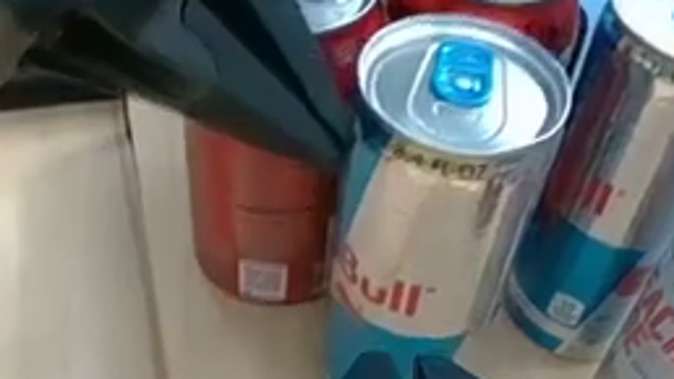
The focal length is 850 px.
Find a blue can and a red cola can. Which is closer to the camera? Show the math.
Blue can: pixel (461, 79), depth ≈ 20.3 cm
Red cola can: pixel (262, 202), depth ≈ 26.9 cm
Compare the depths: 20.3 < 26.9
Closer to the camera: blue can
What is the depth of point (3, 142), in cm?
43.1
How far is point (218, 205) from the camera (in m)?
0.280
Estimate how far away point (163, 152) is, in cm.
37.0
